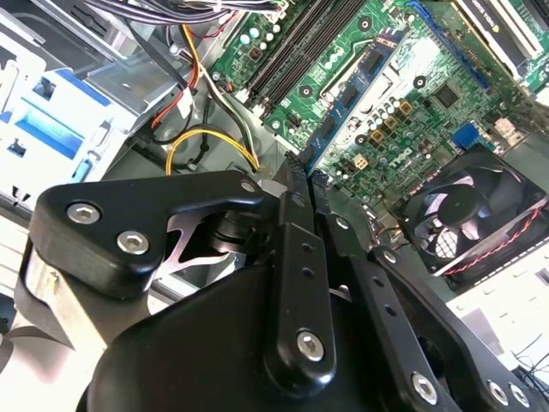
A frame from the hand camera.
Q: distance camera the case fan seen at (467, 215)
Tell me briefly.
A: Looks like 25.7 centimeters.
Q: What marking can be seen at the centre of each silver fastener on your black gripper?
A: Each silver fastener has a recessed socket in the middle of its round head.
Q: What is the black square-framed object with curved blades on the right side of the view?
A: A cooling fan
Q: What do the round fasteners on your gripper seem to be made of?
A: They seem to be made of shiny silver metal.
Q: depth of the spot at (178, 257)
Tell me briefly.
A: It's 10.4 centimeters away.
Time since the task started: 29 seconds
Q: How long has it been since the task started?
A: 29 seconds
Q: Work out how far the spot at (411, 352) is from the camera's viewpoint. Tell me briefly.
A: Roughly 7.2 centimeters.
